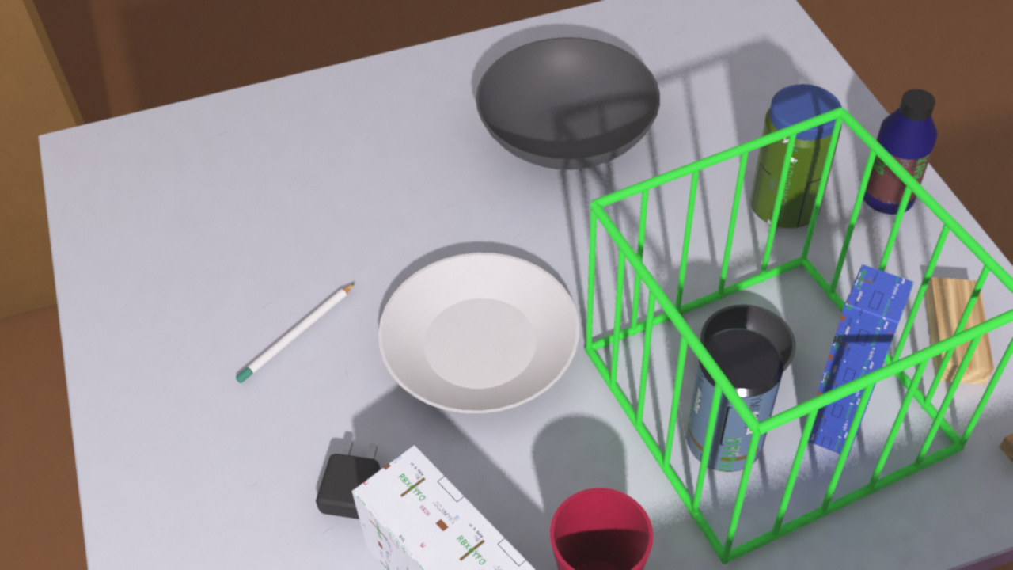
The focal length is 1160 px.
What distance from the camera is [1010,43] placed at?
260.5cm

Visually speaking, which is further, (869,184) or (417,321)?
(869,184)

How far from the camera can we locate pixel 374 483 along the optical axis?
0.88m

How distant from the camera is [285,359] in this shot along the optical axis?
1.08 metres

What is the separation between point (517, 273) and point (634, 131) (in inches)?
8.99

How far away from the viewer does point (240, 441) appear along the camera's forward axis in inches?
40.26

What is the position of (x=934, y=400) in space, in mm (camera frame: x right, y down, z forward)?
(378, 102, 1026)

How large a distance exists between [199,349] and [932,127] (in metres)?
0.72

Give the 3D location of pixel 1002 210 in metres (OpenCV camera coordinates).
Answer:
(0.977, -0.146, 2.288)

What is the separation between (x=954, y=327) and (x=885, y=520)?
0.662 ft

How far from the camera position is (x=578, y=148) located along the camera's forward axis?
1.24 metres

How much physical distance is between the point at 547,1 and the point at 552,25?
142.9 cm

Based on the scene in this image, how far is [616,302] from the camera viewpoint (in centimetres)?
94.4

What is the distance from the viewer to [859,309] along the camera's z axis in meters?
0.85

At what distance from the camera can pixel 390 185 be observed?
121.5 centimetres

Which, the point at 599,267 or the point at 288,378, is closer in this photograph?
the point at 288,378

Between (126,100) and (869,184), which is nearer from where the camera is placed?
(869,184)
